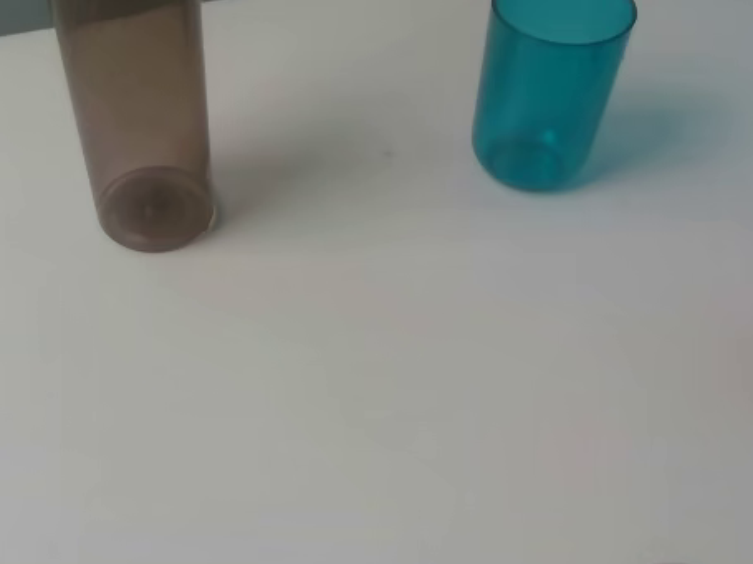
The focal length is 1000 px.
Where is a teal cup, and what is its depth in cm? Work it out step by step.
Position in the image: (551, 78)
Opposite edges: (483, 56), (607, 97)
Apparent size = √((607 − 483)² + (97 − 56)²) = 131 px
Actual size ≈ 6.4 cm
Depth = focal length × actual size ÷ apparent size = 1000 × 6.4 ÷ 131 = 48.9 cm
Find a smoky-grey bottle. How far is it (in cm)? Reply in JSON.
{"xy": [129, 106], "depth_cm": 44.7}
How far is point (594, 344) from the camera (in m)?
0.48
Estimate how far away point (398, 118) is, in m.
0.58
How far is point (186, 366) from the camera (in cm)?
46.5
